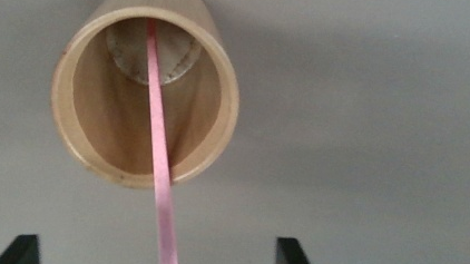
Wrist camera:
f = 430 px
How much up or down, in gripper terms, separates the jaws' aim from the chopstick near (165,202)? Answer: To bring the jaws onto the chopstick near (165,202) vertically in the wrist view, the gripper should travel 10 mm up.
